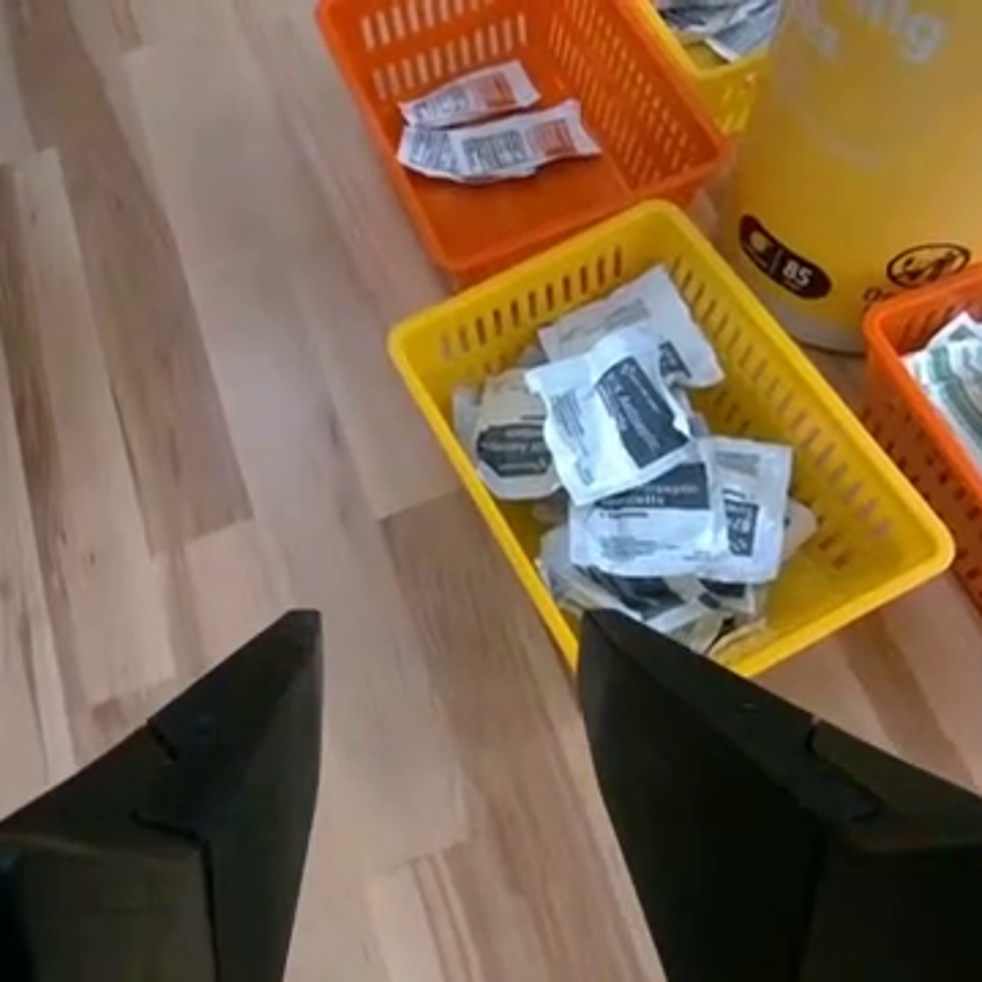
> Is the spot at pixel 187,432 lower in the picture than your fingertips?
No
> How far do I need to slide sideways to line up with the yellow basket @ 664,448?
Right by 3.3 inches
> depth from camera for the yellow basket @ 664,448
11.4 inches
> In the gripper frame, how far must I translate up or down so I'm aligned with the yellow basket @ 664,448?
Down by 1.3 inches
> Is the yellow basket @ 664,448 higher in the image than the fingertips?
Yes
